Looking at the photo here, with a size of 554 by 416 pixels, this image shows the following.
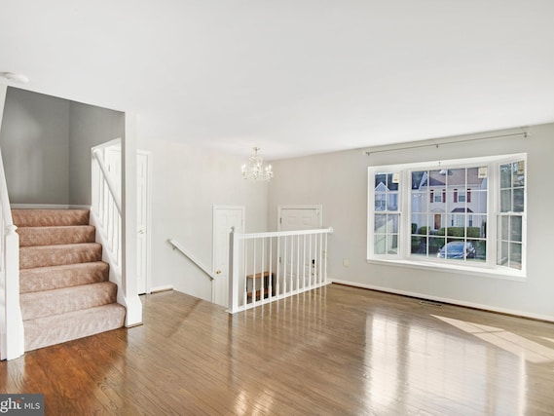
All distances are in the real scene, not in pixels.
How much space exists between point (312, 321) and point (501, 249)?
261cm

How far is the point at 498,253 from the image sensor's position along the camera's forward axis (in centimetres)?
389

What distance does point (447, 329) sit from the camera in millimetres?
3219

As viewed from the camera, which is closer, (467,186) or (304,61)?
(304,61)

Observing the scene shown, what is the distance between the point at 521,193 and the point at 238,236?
11.4ft

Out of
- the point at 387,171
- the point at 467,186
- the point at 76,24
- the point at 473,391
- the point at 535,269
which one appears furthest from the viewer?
the point at 387,171

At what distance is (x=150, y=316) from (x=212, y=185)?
8.17 feet

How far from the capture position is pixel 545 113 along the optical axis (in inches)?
121

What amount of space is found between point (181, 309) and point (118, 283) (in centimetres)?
82

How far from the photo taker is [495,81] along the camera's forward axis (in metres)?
2.38

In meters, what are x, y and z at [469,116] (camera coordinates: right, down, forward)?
(2.05, -0.97, 3.23)

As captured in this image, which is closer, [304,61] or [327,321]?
[304,61]

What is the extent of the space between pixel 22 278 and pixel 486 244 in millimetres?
5296

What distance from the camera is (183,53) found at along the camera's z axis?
2.10m

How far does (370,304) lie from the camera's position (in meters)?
4.10

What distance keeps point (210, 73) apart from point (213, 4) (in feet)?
2.79

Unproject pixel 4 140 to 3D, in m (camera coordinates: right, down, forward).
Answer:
(-3.82, -0.94, 4.50)

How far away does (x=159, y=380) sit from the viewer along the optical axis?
229 centimetres

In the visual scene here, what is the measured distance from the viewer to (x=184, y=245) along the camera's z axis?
5.02 m

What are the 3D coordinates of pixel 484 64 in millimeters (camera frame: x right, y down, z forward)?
(1454, -1003, 2125)

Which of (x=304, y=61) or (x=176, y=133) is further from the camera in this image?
(x=176, y=133)

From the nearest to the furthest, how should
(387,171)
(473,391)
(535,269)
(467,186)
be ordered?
(473,391) < (535,269) < (467,186) < (387,171)

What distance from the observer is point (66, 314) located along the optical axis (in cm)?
306
